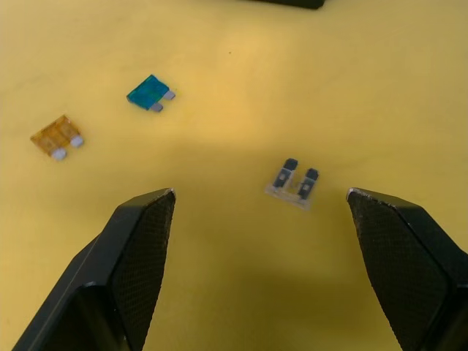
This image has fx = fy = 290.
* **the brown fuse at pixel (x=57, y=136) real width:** 2 cm
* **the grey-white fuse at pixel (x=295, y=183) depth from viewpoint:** 11 cm
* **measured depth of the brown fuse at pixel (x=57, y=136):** 14 cm
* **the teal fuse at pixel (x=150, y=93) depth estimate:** 14 cm
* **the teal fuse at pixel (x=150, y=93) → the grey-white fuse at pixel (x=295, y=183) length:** 9 cm
